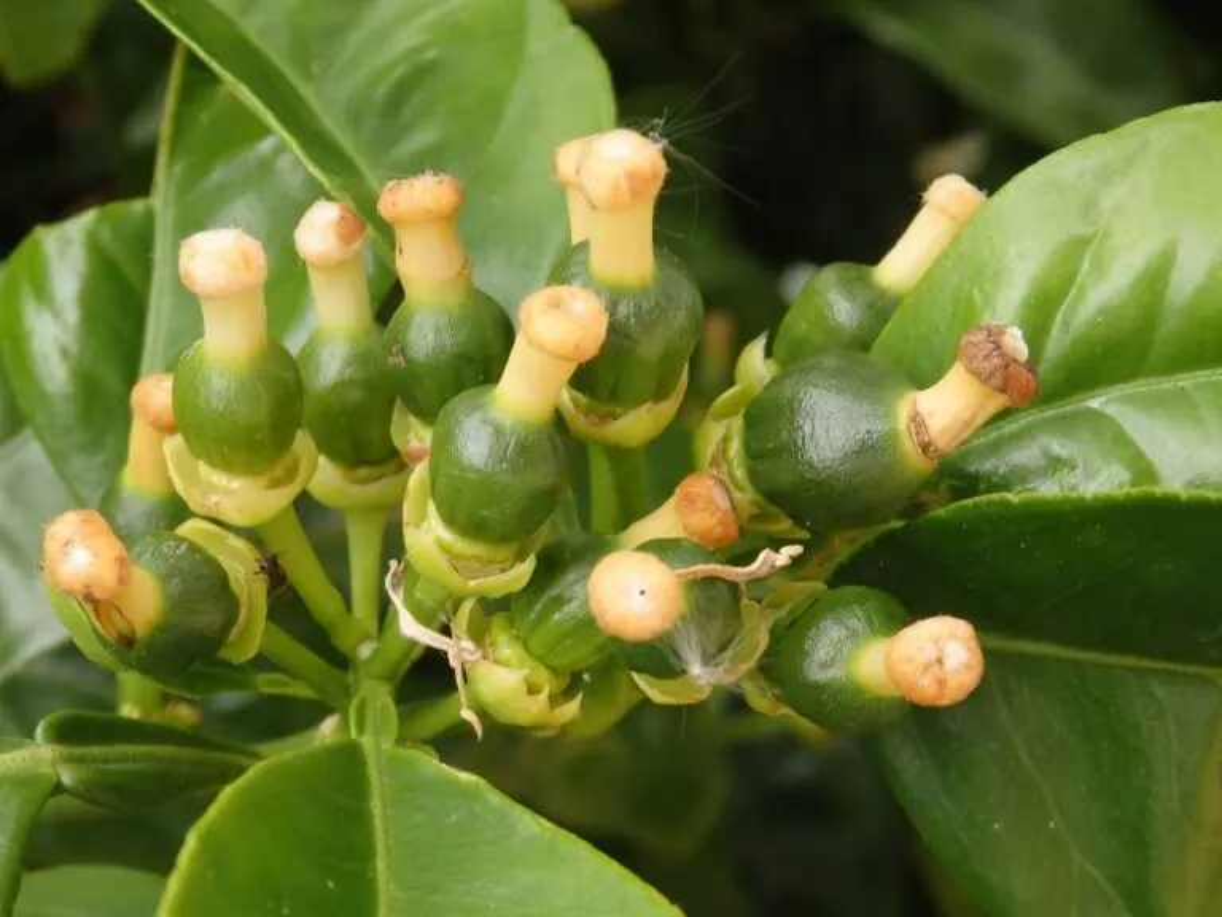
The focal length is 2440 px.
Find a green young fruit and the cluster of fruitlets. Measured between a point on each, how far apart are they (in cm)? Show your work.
Green young fruit: at (627, 295), depth ≈ 13.6 cm
Cluster of fruitlets: at (513, 472), depth ≈ 13.1 cm
Difference in the image plane ≈ 1.2 cm
Depth difference = 13.6 − 13.1 = 0.5 cm
Total distance = √(difference in the image plane² + depth difference²) = √(1.2² + 0.5²) = 1.3 cm
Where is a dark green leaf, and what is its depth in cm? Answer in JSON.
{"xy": [385, 847], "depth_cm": 13.3}
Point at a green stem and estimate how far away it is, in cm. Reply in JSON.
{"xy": [312, 580], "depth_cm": 15.1}
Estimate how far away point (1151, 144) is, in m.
0.145
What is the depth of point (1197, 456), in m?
0.141
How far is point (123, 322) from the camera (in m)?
0.182
